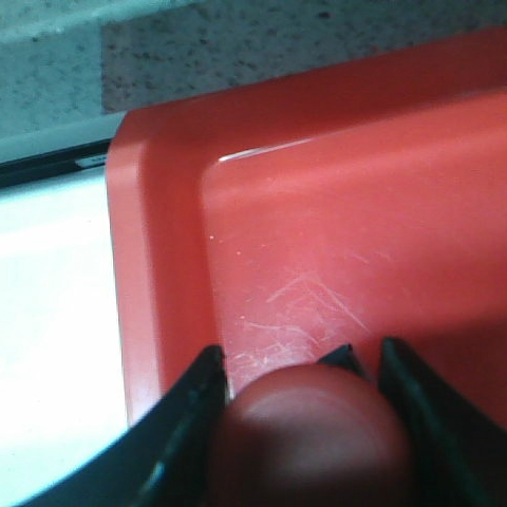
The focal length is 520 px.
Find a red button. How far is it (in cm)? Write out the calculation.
Position in the image: (307, 433)
Edges: (214, 435), (406, 435)
Size in the image = 406 - 214 = 192 px
True size ≈ 3.3 cm
Depth = focal length · true size / size in the image = 520 · 3.3 / 192 = 8.9 cm
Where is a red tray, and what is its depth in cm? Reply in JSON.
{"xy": [438, 211], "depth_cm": 18.9}
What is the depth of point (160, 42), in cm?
12.5
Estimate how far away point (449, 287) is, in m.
0.184
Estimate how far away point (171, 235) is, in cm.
18.2
